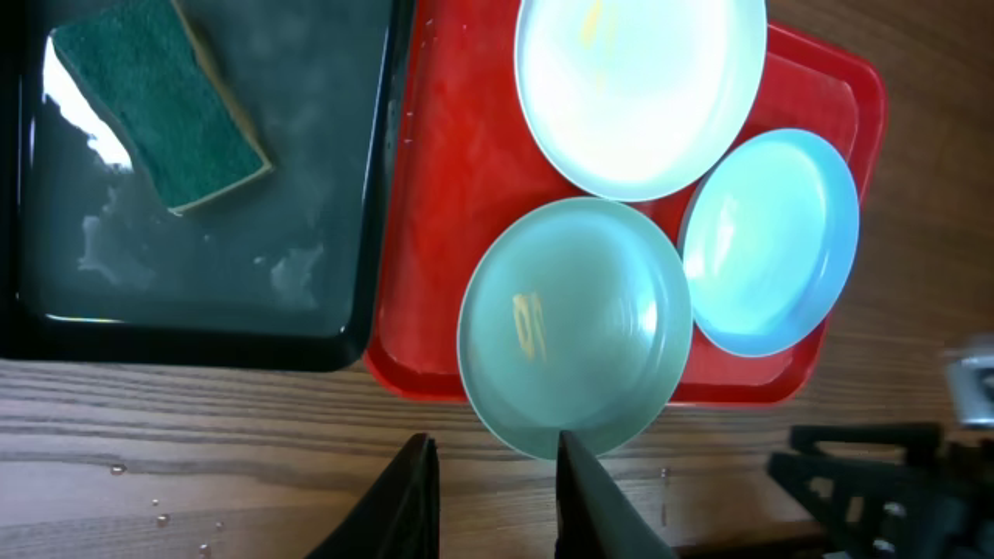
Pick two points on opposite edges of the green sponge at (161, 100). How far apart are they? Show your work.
Actual size ~ 5.3 cm
Edges: (119, 126), (215, 68)
Apparent size = sqrt((215 - 119)**2 + (126 - 68)**2) = 112 px
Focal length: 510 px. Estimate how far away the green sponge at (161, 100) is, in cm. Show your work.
Depth = focal length * actual size / apparent size = 510 * 5.3 / 112 = 24.1 cm
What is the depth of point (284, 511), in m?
0.333
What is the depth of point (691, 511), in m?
0.461
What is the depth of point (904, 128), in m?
0.451
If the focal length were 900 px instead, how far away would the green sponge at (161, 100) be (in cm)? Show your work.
Depth = focal length * actual size / apparent size = 900 * 5.3 / 112 = 42.6 cm
